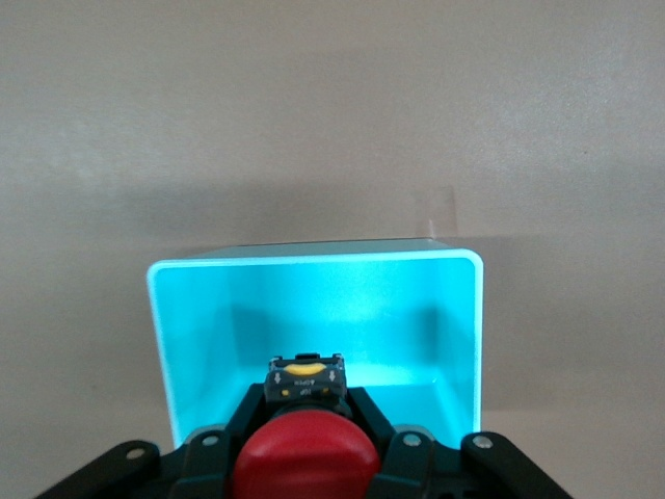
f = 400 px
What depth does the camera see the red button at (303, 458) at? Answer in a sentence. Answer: The red button at (303, 458) sits about 10.1cm away.
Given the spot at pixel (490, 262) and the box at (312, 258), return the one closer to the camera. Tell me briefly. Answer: Should be the box at (312, 258).
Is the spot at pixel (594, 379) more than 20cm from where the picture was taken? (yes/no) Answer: yes
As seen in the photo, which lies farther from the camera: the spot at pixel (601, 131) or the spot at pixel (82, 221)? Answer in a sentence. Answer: I think the spot at pixel (82, 221).
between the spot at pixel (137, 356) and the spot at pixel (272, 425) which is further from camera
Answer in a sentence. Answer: The more distant is the spot at pixel (137, 356).
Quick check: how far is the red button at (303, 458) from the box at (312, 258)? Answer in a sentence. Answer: It's about 8.6cm.
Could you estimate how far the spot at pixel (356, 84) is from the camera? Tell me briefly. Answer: Roughly 21.9cm from the viewpoint.
